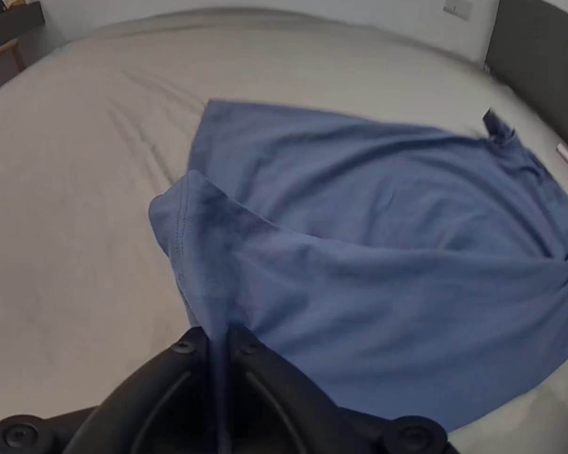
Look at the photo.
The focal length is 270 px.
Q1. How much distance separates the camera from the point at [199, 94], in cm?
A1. 35.4 centimetres

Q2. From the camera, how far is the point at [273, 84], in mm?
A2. 399 millimetres

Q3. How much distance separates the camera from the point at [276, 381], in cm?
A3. 7.3 centimetres

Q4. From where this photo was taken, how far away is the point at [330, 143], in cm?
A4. 29.8 centimetres

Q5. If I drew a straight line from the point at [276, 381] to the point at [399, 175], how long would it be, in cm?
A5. 26.3 centimetres

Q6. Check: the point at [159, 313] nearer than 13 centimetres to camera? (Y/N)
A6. N

